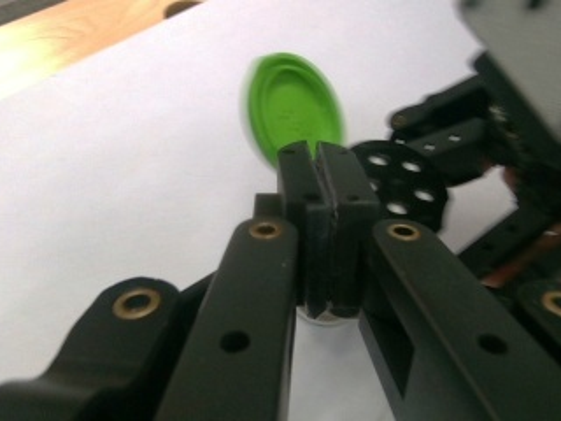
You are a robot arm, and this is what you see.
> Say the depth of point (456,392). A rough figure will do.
Its depth is about 5 cm.
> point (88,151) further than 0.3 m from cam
nope
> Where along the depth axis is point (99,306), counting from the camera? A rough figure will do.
Depth: 6 cm.
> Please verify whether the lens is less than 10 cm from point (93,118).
nope
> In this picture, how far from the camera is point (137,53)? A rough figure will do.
It's roughly 29 cm from the lens.
